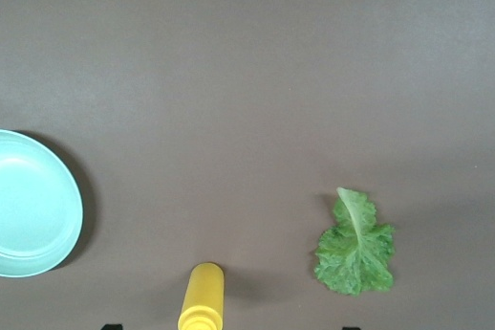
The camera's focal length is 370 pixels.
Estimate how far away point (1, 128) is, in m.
0.48
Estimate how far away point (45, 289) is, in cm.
53.2
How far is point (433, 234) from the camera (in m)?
0.53
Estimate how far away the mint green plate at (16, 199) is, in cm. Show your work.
True span ≈ 19.5 cm
Edge pixels: (17, 133), (17, 276)
Span in the image = 276 - 133 = 143 px
Distance = focal length × true span / span in the image = 370 × 19.5 / 143 = 50.5 cm
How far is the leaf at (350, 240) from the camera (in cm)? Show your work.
True span ≈ 10.4 cm
Edge pixels: (319, 239), (391, 243)
Span in the image = √((391 - 319)² + (243 - 239)²) = 72 px
Distance = focal length × true span / span in the image = 370 × 10.4 / 72 = 53.4 cm
